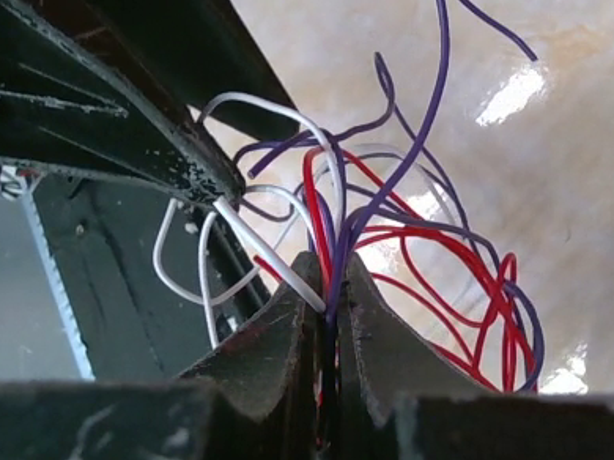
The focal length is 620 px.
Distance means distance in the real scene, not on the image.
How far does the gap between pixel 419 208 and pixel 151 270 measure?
0.581ft

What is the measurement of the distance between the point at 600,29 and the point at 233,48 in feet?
0.481

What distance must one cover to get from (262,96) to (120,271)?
245mm

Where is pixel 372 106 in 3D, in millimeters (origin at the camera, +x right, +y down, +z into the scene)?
(31, -59, 288)

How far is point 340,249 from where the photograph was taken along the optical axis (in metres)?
0.134

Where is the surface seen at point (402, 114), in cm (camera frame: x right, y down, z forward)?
(4.4, -5.3, 27.7)

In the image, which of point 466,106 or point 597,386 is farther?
point 466,106

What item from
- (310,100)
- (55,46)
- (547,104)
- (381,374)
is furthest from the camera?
(310,100)

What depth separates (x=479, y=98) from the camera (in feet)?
0.828

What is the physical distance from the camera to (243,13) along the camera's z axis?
356 mm

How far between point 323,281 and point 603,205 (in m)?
0.140

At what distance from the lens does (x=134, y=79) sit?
0.468 feet

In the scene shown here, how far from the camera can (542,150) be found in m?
0.233

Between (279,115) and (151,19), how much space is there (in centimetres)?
4.4

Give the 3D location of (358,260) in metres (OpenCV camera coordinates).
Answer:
(0.011, 0.007, 0.136)

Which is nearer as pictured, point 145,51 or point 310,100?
point 145,51

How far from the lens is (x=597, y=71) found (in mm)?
222

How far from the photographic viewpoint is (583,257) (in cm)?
21.9

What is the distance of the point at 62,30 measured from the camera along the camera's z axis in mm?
131

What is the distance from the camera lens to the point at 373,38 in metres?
0.292

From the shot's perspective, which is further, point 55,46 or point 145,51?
point 145,51

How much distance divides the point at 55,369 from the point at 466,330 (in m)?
0.287

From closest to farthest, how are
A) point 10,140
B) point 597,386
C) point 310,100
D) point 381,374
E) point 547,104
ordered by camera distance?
1. point 381,374
2. point 10,140
3. point 597,386
4. point 547,104
5. point 310,100
